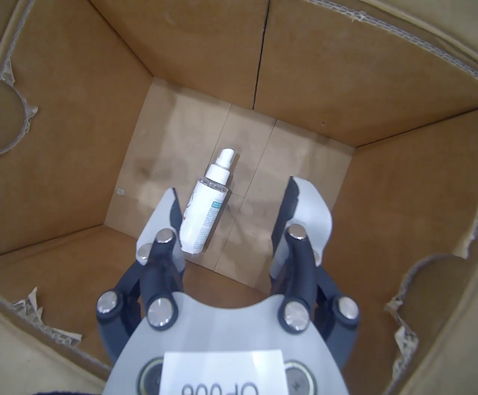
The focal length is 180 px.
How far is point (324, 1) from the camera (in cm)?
7.9
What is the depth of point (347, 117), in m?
0.17
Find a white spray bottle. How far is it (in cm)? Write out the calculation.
Location: (205, 213)
Edge pixels: (192, 193), (220, 205)
Apparent size = √((220 - 192)² + (205 - 193)²) = 30 px
Physical size ≈ 3.6 cm
Depth = focal length · physical size / apparent size = 180 · 3.6 / 30 = 21.6 cm
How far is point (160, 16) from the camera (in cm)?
12.5
